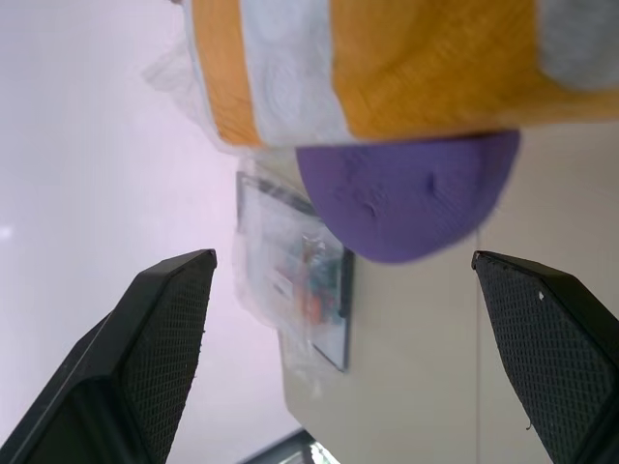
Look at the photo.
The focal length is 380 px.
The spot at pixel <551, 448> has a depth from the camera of 7.2 centimeters.
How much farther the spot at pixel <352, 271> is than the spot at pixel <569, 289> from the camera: 37.0 centimeters.
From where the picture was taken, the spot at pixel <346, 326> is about 47.2 centimeters away.
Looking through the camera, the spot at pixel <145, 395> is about 6.3 centimeters away.
